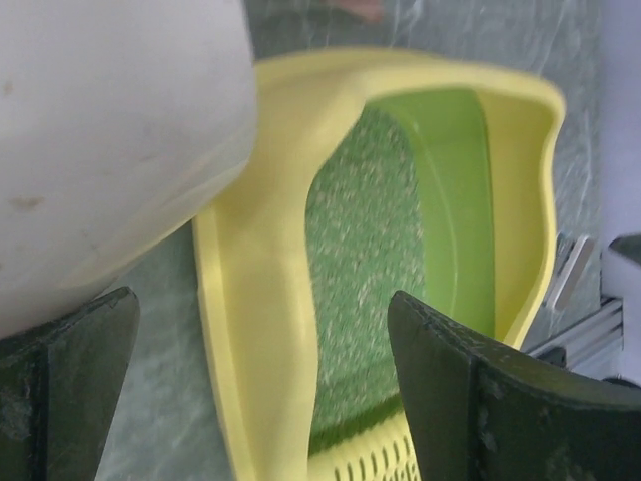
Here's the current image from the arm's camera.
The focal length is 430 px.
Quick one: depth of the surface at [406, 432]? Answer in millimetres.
369 millimetres
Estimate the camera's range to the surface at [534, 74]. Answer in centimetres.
56.9 centimetres
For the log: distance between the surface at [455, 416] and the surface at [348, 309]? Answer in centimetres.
31.5 centimetres
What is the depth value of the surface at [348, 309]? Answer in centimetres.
40.6 centimetres
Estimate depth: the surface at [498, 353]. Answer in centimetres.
9.2 centimetres
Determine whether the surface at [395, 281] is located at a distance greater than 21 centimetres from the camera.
yes
